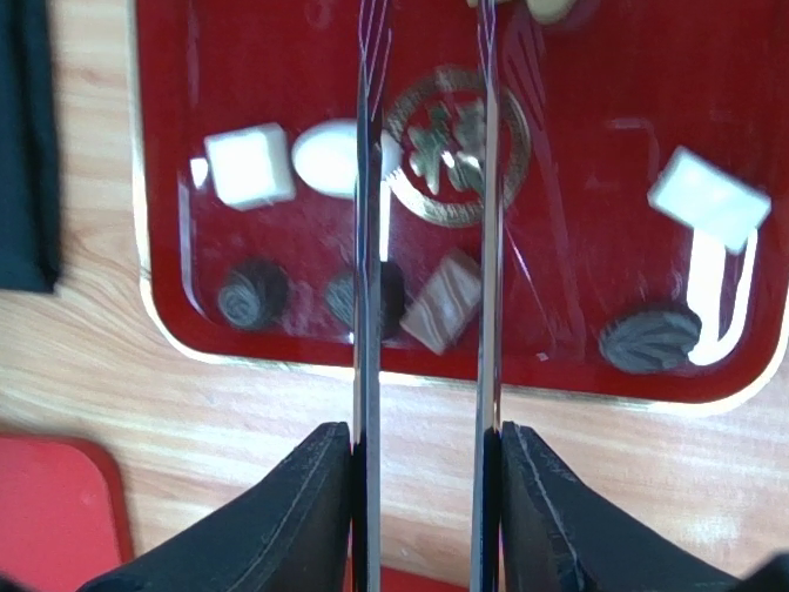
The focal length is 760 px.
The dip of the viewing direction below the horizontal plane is 72 degrees.
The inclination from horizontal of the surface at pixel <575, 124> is 1 degree.
